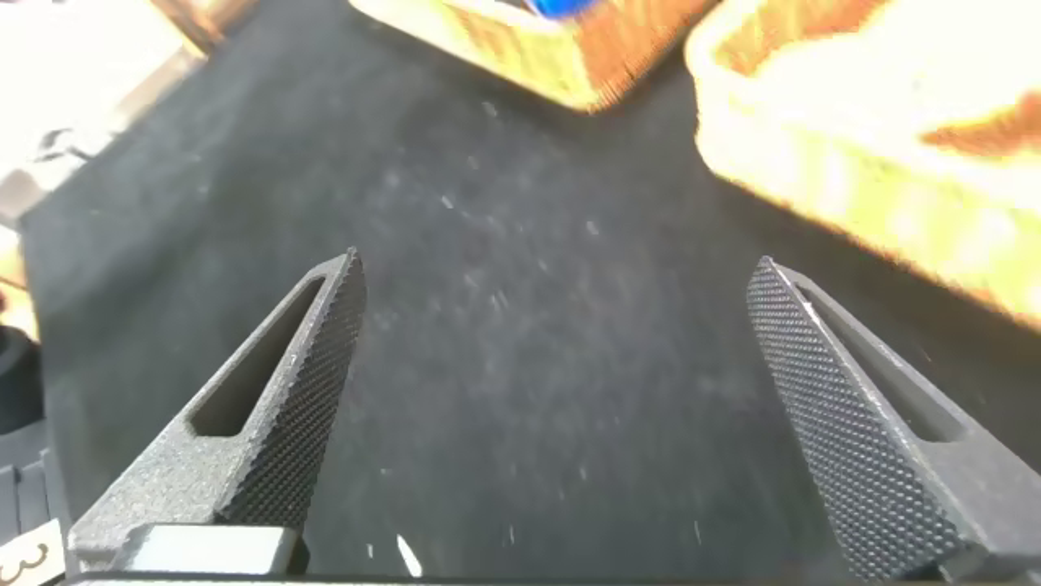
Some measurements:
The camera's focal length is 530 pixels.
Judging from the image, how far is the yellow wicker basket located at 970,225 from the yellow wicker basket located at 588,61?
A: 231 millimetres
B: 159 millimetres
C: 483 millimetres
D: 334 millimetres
A

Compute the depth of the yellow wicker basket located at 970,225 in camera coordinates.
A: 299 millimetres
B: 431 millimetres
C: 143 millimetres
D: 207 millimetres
D

